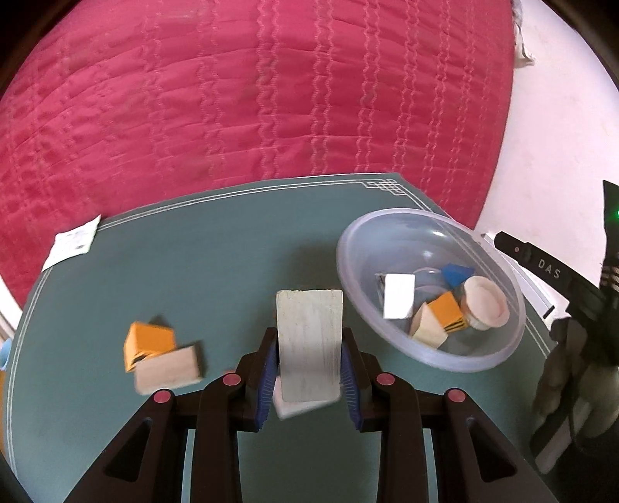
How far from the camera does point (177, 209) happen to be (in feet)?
1.132

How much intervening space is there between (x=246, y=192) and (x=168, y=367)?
0.312 meters

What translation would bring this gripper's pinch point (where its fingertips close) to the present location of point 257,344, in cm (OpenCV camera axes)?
(-4.5, 2.7, 6.0)

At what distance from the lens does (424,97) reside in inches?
15.18

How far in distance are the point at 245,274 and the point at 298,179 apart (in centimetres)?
25.3

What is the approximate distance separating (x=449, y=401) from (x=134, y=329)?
0.709 feet

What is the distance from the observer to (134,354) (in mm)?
147

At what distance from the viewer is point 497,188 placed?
0.626m

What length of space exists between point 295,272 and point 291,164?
272 millimetres

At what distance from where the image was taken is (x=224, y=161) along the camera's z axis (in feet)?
1.243

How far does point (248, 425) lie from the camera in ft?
0.198

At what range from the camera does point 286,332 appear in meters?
0.102

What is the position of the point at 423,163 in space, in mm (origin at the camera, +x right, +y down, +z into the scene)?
(280, -269, 505)

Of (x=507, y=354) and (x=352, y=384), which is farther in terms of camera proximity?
(x=507, y=354)

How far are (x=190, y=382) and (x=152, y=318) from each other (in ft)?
0.298

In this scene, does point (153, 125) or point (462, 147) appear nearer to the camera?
point (153, 125)

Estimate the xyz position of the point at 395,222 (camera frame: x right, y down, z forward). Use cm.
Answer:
(10.9, -6.3, 28.8)

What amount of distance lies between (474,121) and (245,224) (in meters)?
0.662

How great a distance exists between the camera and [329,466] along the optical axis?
0.122 metres

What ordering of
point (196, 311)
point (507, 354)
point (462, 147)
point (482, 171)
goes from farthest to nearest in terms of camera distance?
point (482, 171) → point (462, 147) → point (196, 311) → point (507, 354)

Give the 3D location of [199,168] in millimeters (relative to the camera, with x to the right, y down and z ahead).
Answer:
(-201, -187, 368)

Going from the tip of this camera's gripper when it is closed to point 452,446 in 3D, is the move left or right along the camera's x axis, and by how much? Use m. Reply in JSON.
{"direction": "right", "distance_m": 0.039}

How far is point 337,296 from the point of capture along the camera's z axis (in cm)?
10.3

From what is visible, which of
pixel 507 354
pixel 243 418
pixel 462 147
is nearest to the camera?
pixel 243 418

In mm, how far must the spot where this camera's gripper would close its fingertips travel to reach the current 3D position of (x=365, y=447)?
97

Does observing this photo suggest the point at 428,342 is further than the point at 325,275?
No

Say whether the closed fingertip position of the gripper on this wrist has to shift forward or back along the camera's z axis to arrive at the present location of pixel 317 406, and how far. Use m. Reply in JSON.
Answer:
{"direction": "forward", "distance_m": 0.024}
